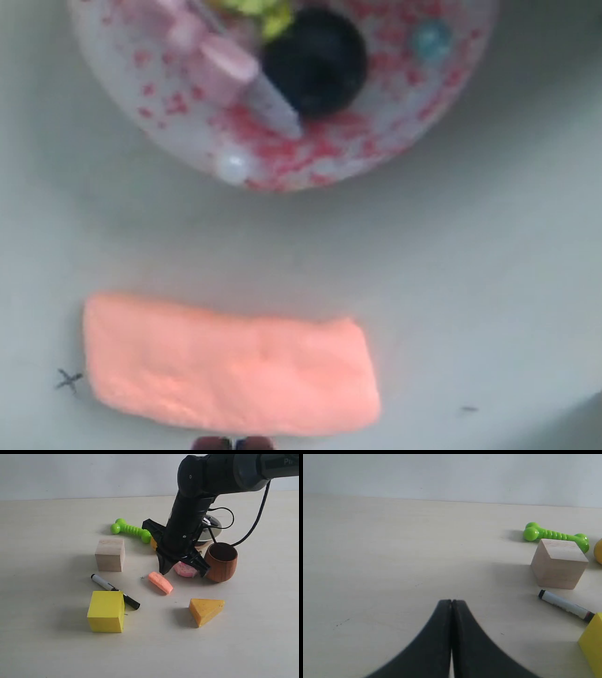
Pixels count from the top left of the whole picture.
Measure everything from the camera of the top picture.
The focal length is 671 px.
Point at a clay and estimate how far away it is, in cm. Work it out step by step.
Position in the image: (230, 375)
Edge pixels: (85, 354), (377, 386)
Apparent size = √((377 − 85)² + (386 − 354)²) = 294 px
True size ≈ 7.5 cm
Distance from the camera = focal length × true size ÷ apparent size = 671 × 7.5 ÷ 294 = 17.1 cm
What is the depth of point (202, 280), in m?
0.171
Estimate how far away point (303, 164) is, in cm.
11.3
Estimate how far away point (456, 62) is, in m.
0.101
